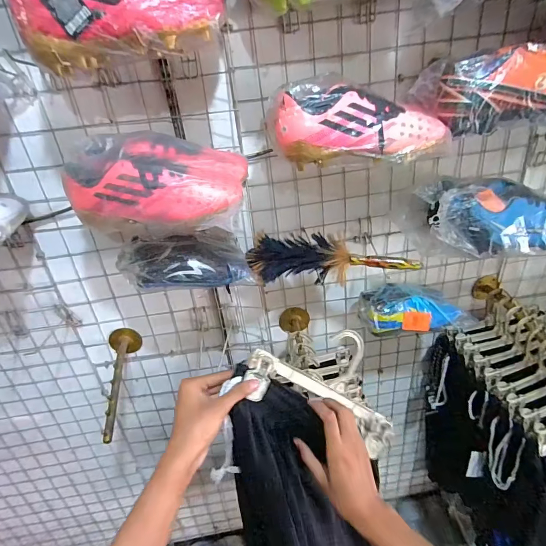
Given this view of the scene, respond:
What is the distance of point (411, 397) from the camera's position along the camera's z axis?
1.058 metres

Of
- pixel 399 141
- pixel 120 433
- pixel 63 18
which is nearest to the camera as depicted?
pixel 63 18

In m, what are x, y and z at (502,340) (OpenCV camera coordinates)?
(0.544, 0.161, 0.827)

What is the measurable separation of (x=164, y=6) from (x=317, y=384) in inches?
19.94

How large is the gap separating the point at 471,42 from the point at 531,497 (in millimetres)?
903

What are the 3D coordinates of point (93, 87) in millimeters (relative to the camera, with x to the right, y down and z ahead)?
(-301, -310, 580)

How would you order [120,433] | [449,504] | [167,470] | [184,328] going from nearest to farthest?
[167,470] < [184,328] < [120,433] < [449,504]

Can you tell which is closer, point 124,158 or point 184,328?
point 124,158

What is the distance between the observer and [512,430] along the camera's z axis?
0.726m

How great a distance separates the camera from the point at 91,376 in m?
0.889

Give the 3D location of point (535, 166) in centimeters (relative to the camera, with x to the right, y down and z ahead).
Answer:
(56.2, -22.8, 74.5)

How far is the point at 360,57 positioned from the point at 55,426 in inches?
44.88

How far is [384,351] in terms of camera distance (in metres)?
0.966

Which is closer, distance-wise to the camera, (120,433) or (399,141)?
(399,141)

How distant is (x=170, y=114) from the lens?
61.2cm

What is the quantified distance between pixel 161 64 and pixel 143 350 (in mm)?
621

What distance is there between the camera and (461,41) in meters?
0.613

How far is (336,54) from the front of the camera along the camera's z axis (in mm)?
604

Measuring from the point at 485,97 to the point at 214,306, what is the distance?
63.7 centimetres

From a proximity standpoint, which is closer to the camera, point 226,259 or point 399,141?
point 399,141

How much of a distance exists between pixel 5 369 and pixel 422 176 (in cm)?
105.4

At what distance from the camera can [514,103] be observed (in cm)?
51.3

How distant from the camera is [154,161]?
0.490 m
